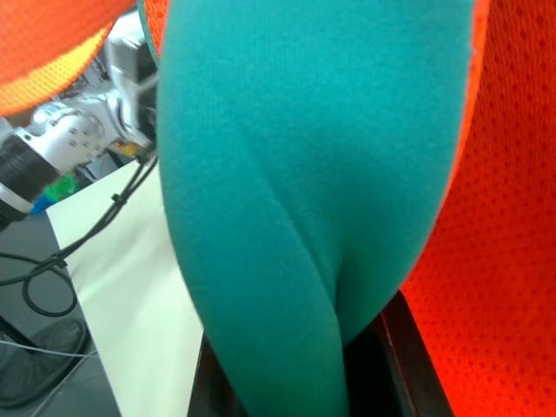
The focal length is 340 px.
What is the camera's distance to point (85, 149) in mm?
315

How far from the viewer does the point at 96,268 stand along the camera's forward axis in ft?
1.420

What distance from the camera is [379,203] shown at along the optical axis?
5.4 centimetres

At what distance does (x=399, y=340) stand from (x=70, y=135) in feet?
1.083

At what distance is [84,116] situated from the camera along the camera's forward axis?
0.306 metres

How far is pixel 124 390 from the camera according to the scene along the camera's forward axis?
284mm

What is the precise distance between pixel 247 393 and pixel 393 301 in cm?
3.2

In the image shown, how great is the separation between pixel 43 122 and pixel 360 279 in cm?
33.4

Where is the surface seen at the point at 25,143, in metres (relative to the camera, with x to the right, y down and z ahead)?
(-0.214, -0.056, 0.292)

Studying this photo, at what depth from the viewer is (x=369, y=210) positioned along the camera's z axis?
0.054 meters

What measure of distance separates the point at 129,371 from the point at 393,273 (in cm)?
31.2

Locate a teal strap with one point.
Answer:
(287, 217)

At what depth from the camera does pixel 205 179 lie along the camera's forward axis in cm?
5.2

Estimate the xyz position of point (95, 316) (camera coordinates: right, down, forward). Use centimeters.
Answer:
(-19.1, 11.7, 36.5)

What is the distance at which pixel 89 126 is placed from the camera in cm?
30.9
